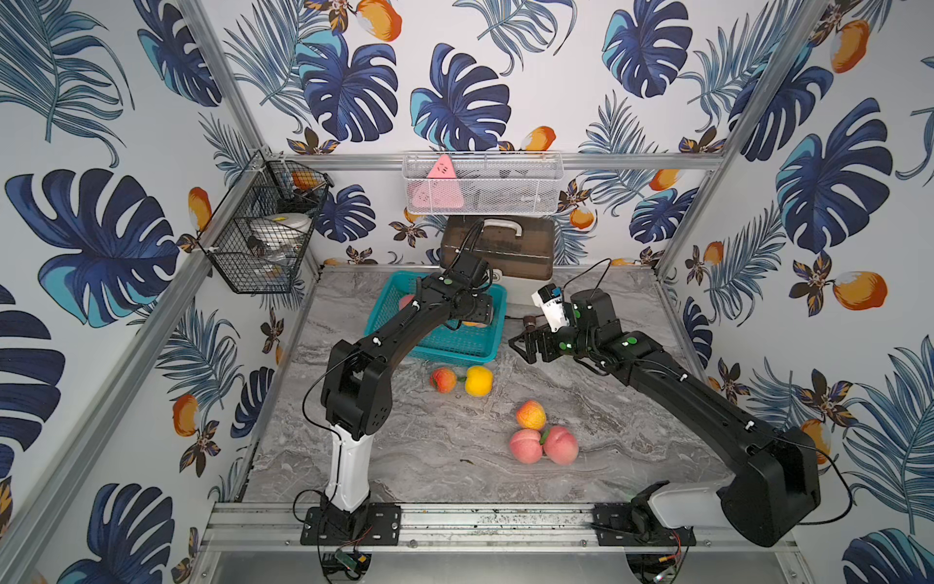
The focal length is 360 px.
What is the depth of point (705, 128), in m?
0.905
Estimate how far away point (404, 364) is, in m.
1.004
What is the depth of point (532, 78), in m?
0.817
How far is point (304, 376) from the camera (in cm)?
98.3
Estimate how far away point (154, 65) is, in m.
0.639
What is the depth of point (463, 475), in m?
0.828
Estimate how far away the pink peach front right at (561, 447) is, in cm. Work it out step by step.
Edges: (548, 434), (574, 460)
Actual span ~ 8.1 cm
Apparent span = sqrt((574 - 548)**2 + (460 - 434)**2) = 37 px
Depth = focal length * actual span / apparent span = 360 * 8.1 / 37 = 78.8 cm
